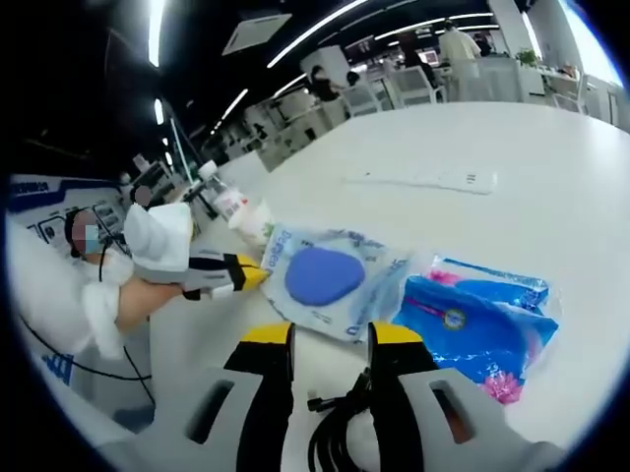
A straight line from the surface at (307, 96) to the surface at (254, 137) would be 162.9 centimetres long.
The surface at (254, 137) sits 456.6 centimetres from the camera.
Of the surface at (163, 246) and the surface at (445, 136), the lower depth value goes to the surface at (163, 246).
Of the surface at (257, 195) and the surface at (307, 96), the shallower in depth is the surface at (257, 195).
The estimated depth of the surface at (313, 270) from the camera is 24.2 centimetres.
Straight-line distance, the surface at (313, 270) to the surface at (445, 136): 41.9 centimetres.
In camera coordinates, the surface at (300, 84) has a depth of 414.5 centimetres.
